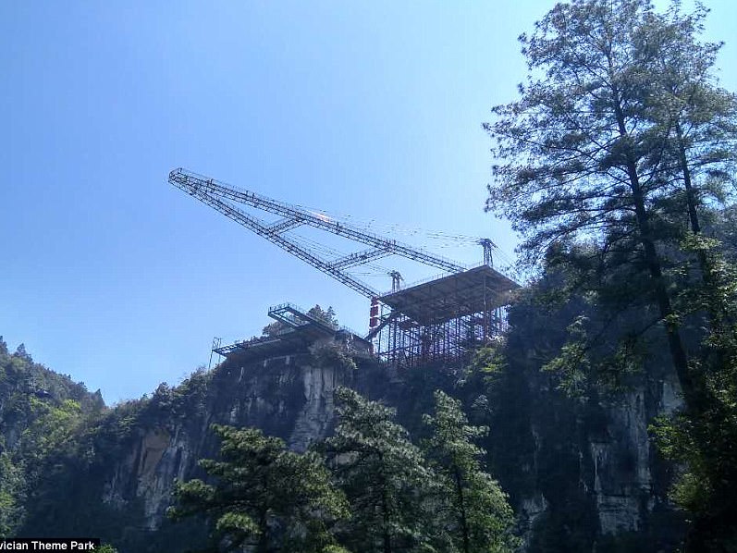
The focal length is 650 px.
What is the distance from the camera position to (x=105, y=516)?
56.0 metres

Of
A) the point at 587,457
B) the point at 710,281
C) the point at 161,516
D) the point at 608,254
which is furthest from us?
the point at 161,516

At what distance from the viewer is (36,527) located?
55.5 m

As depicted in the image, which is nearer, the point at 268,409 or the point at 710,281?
the point at 710,281

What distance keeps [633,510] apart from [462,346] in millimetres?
22391

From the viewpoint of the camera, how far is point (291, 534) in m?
18.1

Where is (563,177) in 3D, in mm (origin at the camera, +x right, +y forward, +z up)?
(4899, 16621, 2499)

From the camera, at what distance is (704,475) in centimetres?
1342

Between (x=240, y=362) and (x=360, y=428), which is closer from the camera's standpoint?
(x=360, y=428)

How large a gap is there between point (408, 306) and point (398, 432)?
39344 mm

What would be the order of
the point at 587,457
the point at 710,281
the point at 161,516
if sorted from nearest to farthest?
the point at 710,281 < the point at 587,457 < the point at 161,516

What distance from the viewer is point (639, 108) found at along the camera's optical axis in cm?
1609

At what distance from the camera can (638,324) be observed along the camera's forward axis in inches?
1244

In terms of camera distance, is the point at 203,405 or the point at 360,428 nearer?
the point at 360,428

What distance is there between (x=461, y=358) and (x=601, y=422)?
16141mm

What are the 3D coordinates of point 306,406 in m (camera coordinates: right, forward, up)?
(-5.33, 55.69, -11.15)

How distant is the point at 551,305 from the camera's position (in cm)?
1586

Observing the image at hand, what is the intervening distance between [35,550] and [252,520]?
10489 millimetres

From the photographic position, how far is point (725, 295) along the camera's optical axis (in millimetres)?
13627

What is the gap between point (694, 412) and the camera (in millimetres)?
13648

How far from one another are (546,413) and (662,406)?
659 centimetres

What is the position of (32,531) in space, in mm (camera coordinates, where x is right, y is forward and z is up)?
(-29112, 55278, -22107)

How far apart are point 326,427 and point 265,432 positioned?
225 inches
